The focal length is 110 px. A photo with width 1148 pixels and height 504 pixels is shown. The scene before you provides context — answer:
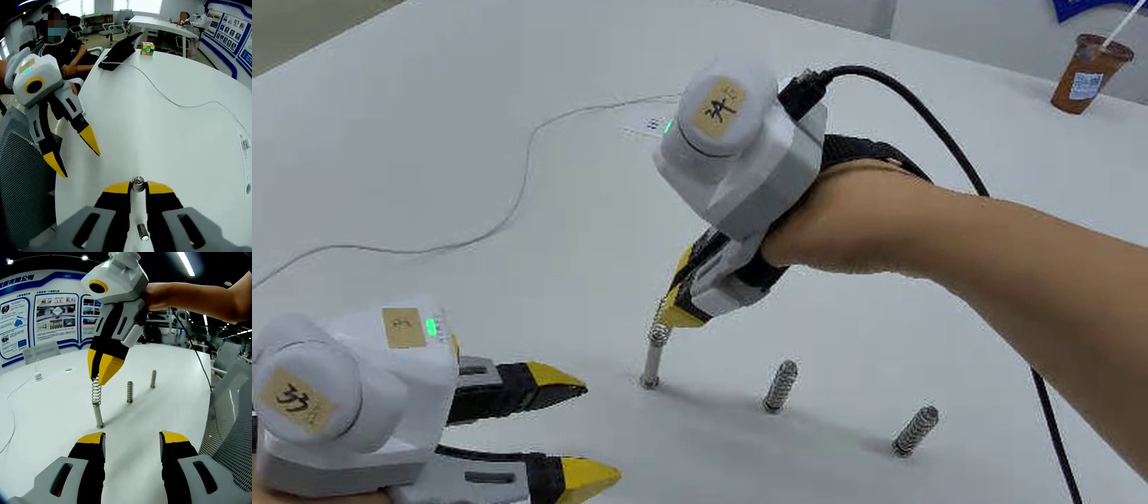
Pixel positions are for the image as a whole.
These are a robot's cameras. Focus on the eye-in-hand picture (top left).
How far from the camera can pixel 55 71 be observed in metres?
0.108

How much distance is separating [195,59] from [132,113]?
110.29 inches

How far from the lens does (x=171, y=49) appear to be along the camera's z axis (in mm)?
1773

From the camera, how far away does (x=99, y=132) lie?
0.259 metres

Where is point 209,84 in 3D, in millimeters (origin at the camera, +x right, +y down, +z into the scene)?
(371, -196, 369)

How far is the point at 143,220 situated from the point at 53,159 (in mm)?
202

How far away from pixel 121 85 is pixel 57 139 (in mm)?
246

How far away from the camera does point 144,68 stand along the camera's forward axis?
389 mm

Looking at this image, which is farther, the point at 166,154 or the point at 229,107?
the point at 229,107

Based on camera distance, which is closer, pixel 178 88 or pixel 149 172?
pixel 149 172

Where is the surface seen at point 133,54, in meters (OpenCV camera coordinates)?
(0.027, -0.346, 0.453)

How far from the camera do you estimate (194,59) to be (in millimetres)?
1905

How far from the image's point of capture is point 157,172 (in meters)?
0.213

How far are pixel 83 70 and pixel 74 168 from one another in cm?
66.8

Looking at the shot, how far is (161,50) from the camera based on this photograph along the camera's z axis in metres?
1.753

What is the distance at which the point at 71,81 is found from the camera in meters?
0.615

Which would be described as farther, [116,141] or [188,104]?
[188,104]
